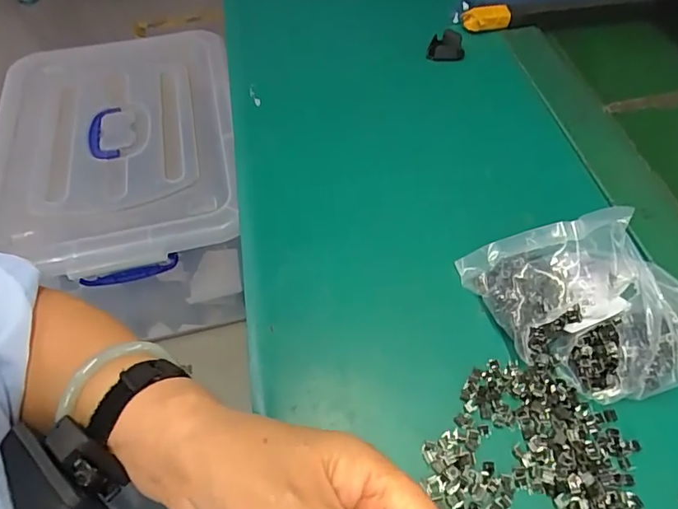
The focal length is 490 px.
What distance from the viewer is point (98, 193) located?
93.5 cm

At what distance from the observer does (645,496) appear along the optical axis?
28.0 centimetres

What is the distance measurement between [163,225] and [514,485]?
717 mm

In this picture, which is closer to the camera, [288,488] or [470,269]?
[288,488]

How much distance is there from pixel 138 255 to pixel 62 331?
569 mm

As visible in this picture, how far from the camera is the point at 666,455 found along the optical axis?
29.2cm

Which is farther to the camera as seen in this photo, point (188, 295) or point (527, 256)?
point (188, 295)

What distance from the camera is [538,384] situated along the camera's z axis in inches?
12.28

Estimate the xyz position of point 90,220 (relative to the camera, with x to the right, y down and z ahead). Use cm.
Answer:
(-44.4, -6.2, 89.1)

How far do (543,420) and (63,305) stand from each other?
310 mm

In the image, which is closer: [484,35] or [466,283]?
[466,283]

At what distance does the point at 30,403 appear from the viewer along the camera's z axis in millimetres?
267

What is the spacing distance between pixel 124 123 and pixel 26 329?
2.723 feet

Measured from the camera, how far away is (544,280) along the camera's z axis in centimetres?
32.9

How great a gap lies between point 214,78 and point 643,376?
1.034 m

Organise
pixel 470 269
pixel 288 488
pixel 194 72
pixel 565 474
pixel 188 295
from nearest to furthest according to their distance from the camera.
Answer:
pixel 288 488 → pixel 565 474 → pixel 470 269 → pixel 188 295 → pixel 194 72

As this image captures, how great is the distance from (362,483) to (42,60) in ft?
4.096

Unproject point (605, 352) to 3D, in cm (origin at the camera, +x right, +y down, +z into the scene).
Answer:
(17.0, 6.3, 31.1)

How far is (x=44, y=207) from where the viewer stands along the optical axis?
2.964 feet

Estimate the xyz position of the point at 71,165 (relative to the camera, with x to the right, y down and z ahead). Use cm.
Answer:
(-52.6, -17.7, 97.8)

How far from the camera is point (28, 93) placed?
1.070 metres

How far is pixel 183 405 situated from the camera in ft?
0.770

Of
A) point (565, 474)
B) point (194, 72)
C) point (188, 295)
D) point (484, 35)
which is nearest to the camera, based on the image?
point (565, 474)
